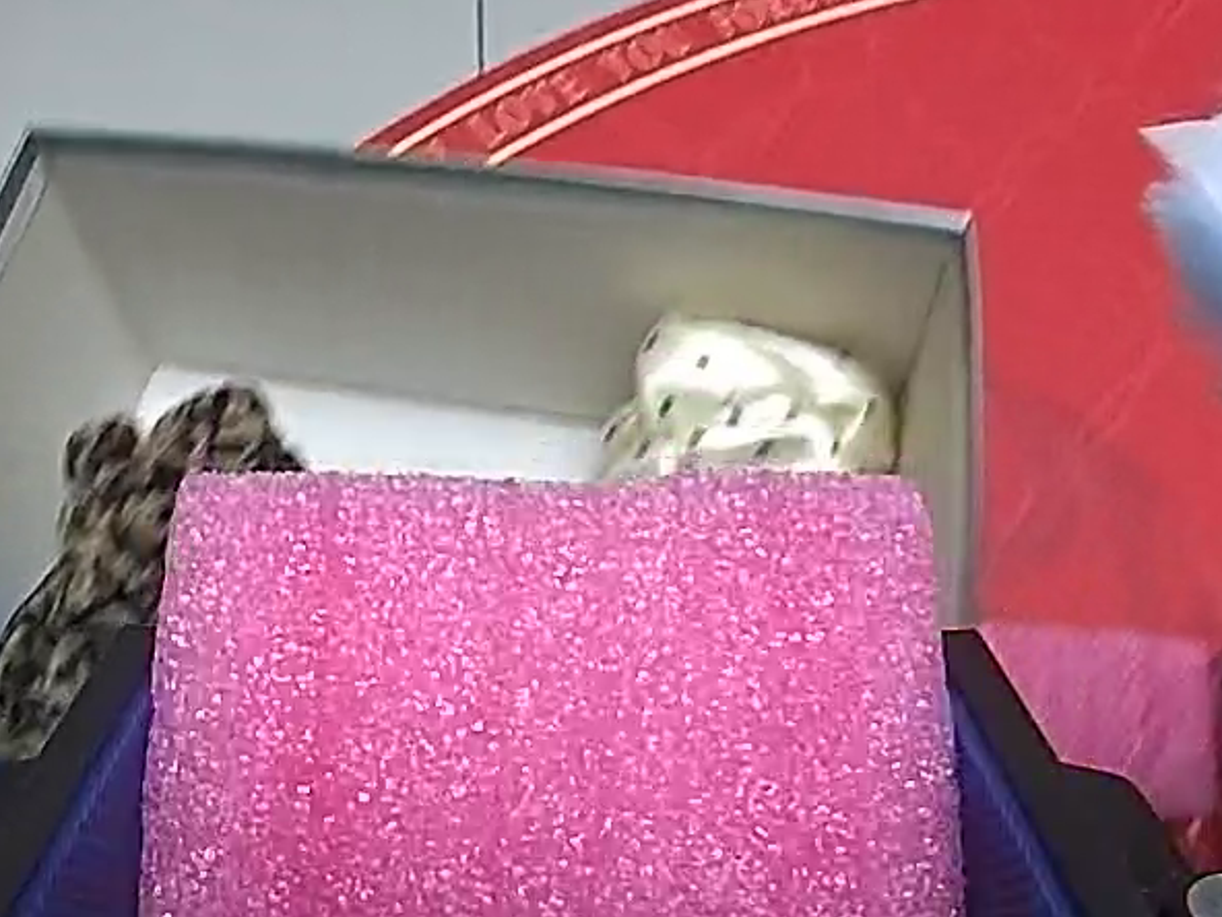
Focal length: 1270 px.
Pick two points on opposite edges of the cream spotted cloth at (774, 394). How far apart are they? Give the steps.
True size ≈ 5.6 cm
Edge pixels: (628, 399), (884, 392)
Size in pixels = √((884 − 628)² + (399 − 392)²) = 256 px
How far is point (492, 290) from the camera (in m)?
0.28
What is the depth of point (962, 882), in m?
0.09
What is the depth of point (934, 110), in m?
0.38
